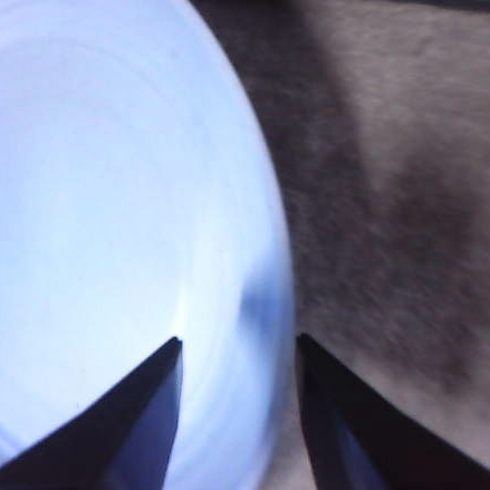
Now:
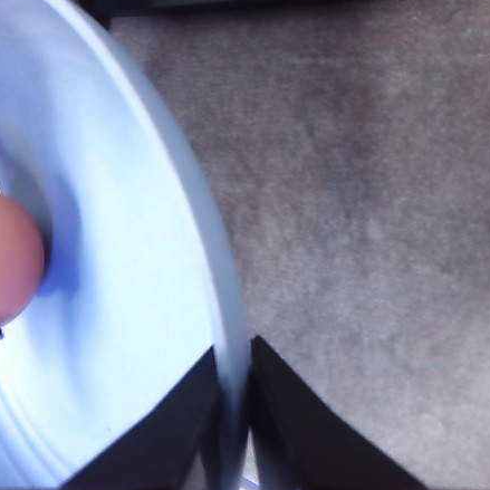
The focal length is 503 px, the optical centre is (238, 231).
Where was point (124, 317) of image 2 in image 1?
out of view
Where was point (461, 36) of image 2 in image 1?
[437, 83]
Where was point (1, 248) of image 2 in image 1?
out of view
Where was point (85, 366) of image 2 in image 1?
out of view
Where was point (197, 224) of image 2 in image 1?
moved
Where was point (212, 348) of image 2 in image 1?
on the gripper
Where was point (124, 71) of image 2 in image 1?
moved
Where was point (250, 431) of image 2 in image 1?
on the gripper
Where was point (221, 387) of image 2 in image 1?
on the gripper
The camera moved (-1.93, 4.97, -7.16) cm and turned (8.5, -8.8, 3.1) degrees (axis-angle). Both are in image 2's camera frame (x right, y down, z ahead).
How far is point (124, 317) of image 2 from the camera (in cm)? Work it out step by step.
In image 1: out of view, so can't triangulate
Estimated depth ~ 16.0 cm
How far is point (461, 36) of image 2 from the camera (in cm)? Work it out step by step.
In image 1: (437, 83)
Lens distortion: small
Without the rotation = (437, 83) rotated by (-8.5, 8.8, -3.1) degrees = (517, 140)
Shift in y = 140 - 36 = 104 px
Pixels from centre = 140 - 231 = -91 px
Depth = (focal length * move down - pixels from centre * move ahead) / shift = (503 * 4.97 - (-91) * (-7.16)) / 104 = (2499.91 - 651.56) / 104 = 1848.35 / 104 = 17.8 cm
